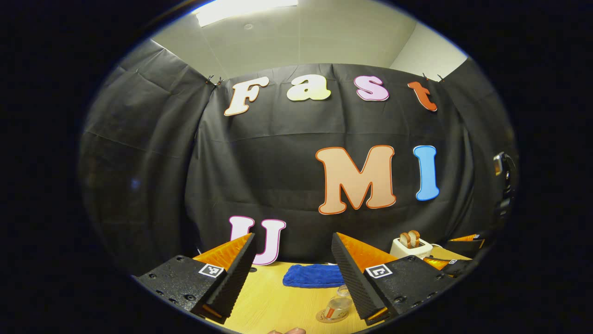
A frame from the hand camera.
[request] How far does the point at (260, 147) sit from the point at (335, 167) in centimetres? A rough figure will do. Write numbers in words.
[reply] thirty-five centimetres
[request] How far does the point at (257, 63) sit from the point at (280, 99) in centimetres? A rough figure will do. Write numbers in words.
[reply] seventy-three centimetres
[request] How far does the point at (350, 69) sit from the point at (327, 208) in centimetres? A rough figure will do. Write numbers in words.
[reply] ninety centimetres
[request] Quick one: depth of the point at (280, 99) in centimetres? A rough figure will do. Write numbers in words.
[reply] sixty-nine centimetres
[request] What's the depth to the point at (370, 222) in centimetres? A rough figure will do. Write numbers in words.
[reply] fifty-six centimetres
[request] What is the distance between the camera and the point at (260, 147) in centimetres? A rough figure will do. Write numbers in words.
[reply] sixty-six centimetres
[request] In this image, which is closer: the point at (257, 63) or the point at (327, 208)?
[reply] the point at (327, 208)
